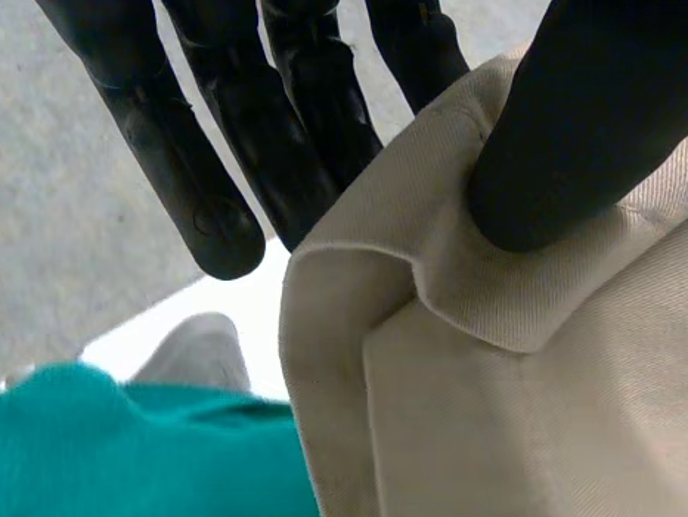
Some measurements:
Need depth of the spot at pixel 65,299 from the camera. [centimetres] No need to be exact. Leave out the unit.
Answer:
63
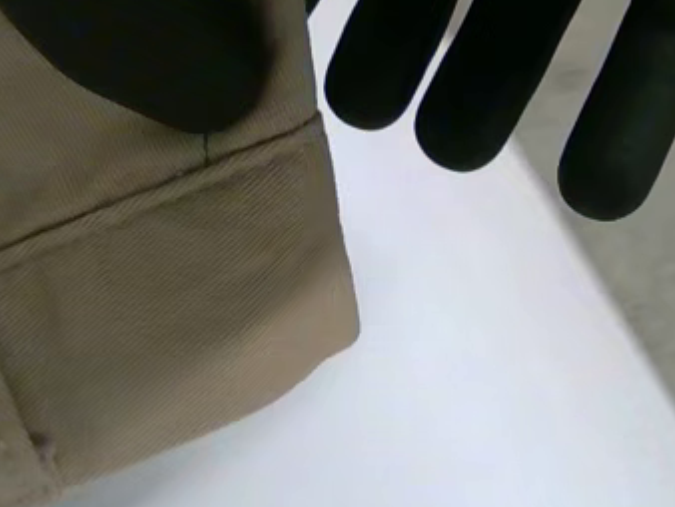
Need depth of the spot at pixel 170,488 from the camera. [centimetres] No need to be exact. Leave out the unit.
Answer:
29
